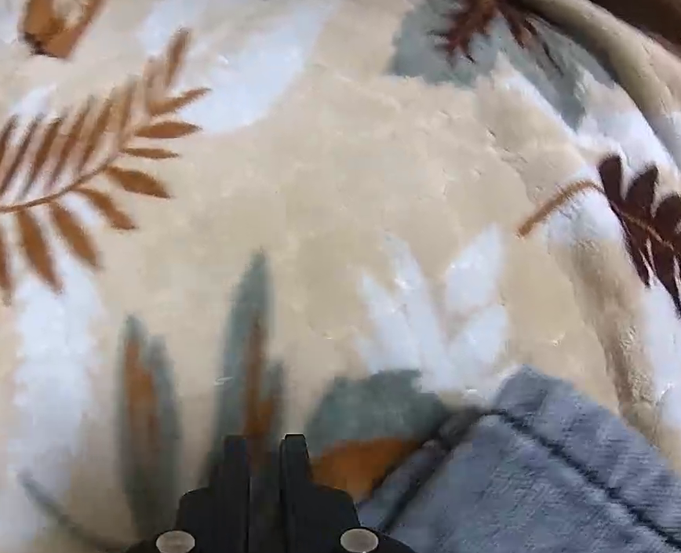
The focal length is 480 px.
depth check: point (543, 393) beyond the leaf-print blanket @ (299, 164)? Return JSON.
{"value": false}
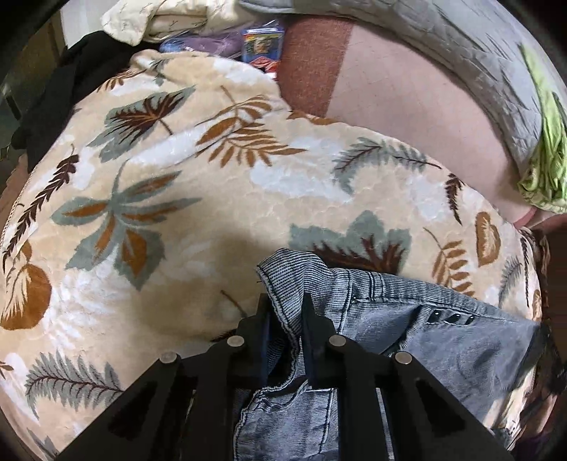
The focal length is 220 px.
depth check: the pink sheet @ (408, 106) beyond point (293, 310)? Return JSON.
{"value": true}
